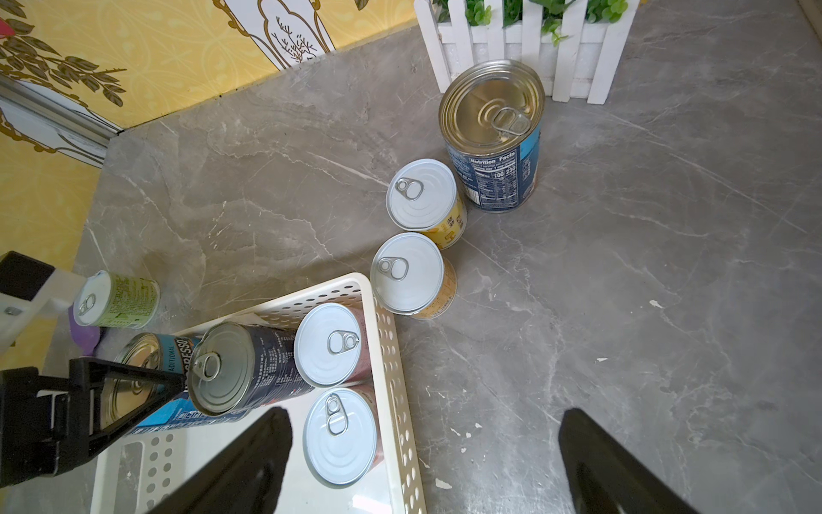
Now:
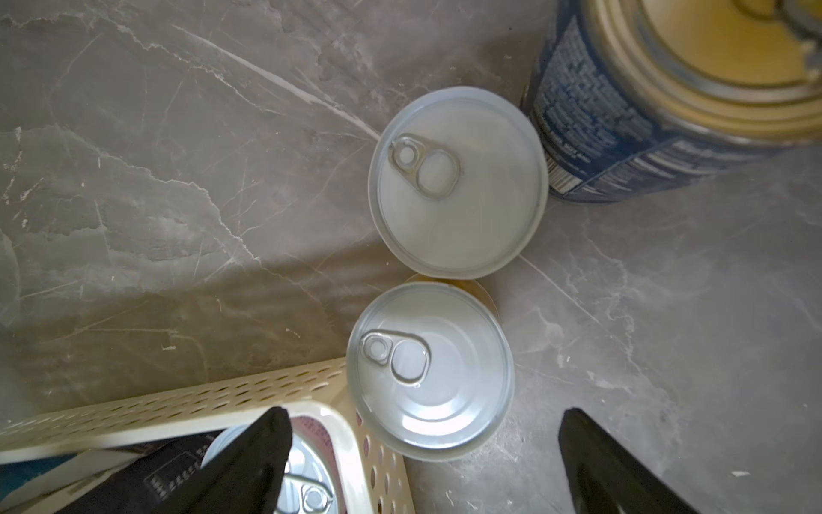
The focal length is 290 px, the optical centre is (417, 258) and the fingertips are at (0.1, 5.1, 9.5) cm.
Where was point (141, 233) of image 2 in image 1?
[273, 246]
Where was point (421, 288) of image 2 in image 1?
[405, 236]
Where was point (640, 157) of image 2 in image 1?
[475, 170]
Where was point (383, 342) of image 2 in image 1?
[387, 262]
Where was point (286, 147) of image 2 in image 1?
[352, 199]
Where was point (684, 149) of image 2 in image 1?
[476, 162]
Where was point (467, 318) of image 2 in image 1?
[425, 248]
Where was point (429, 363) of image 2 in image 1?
[407, 270]
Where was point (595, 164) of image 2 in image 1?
[473, 180]
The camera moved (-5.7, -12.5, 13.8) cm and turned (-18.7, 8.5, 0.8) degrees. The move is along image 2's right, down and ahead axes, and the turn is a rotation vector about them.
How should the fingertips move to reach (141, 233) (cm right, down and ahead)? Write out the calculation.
Match in image 1: (273, 246)
Lens distortion: small
Corrected for the turn = (273, 246) rotated by (18.7, -8.5, -0.8) degrees = (200, 143)
Shift in y = 143 − 233 = -90 px
Pixels from centre = 143 − 258 = -115 px
Depth = (focal length × move down − pixels from centre × move ahead) ÷ shift = (290 × (-12.5) − (-115) × 13.8) ÷ (-90) = (-3625 − (-1587)) ÷ (-90) = -2038 ÷ (-90) = 22.6 cm
Right of the camera ≈ -21.7 cm
Down from the camera ≈ -1.8 cm
Offset = (right, down, depth) − fingertips = (-21.7, -1.8, 22.6) − (0.1, 5.1, 9.5) = (-21.8, -6.9, 13.1) cm
Between the fingers? no
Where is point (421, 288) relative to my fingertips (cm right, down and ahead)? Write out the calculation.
Match in image 1: (405, 236)
Lens distortion: small
Corrected for the turn = (405, 236) rotated by (18.7, -8.5, -0.8) degrees = (357, 134)
Shift in y = 134 − 288 = -154 px
Pixels from centre = 134 − 258 = -124 px
Depth = (focal length × move down − pixels from centre × move ahead) ÷ shift = (290 × (-12.5) − (-124) × 13.8) ÷ (-154) = (-3625 − (-1711.2)) ÷ (-154) = -1913.8 ÷ (-154) = 12.4 cm
Right of the camera = (x − centre x) × depth ÷ focal length = (421 − 417) × 12.4 ÷ 290 = 0.2 cm
Down from the camera = (y − centre y) × depth ÷ focal length = (288 − 258) × 12.4 ÷ 290 = 1.3 cm
Offset = (right, down, depth) − fingertips = (0.2, 1.3, 12.4) − (0.1, 5.1, 9.5) = (0.1, -3.8, 2.9) cm
Between the fingers? no
